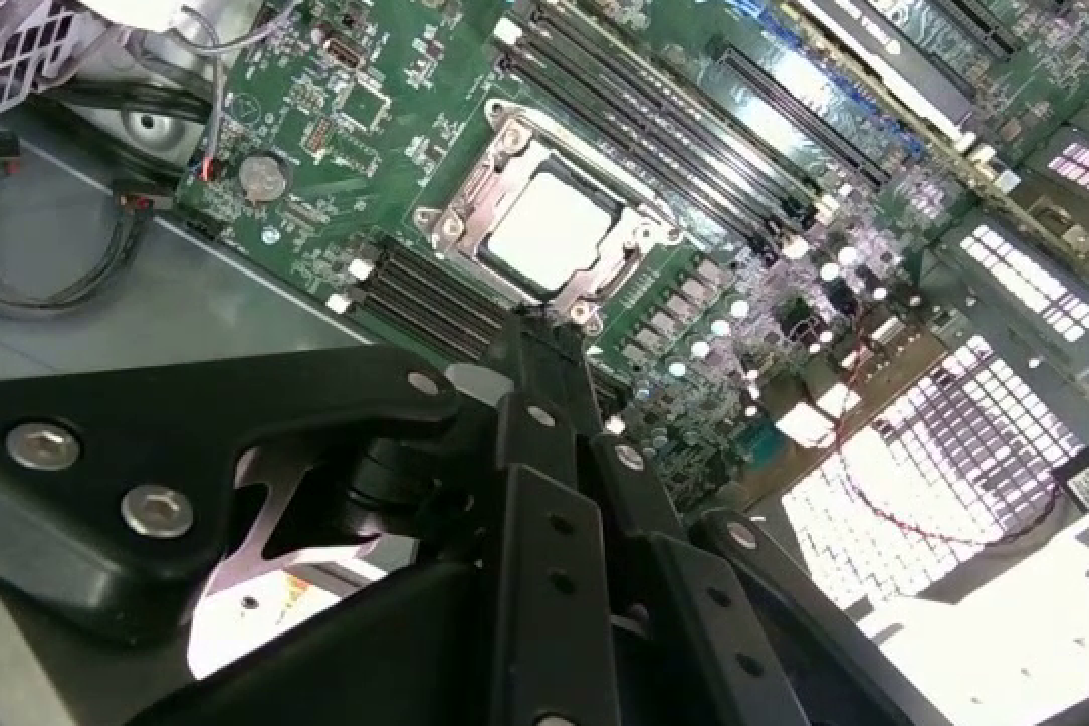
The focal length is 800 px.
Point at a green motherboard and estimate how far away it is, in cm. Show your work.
Position in the image: (601, 127)
Edge pixels: (189, 216), (961, 216)
Size in pixels = 961 - 189 = 772 px
Actual size ≈ 33.5 cm
Distance from the camera = focal length × actual size / size in pixels = 800 × 33.5 / 772 = 34.7 cm
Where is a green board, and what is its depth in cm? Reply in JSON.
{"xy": [378, 141], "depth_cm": 33.1}
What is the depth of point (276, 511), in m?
0.101
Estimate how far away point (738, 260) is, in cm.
35.2
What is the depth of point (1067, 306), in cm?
27.1
